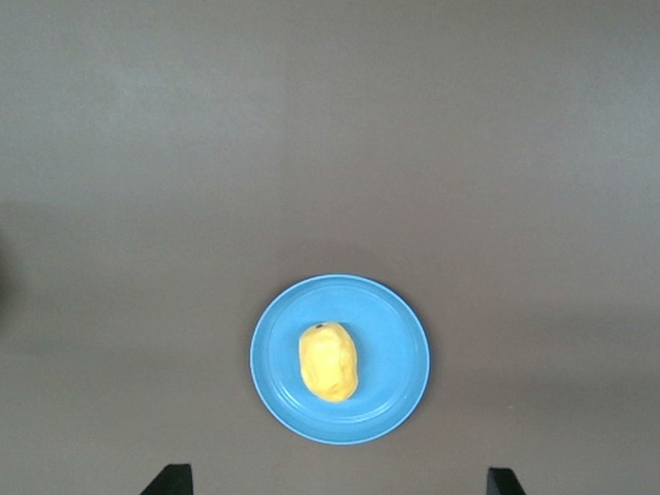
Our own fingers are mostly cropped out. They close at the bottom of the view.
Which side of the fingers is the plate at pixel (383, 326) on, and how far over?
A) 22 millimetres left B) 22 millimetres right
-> B
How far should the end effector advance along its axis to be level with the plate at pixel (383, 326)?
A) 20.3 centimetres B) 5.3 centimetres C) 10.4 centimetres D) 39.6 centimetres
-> D
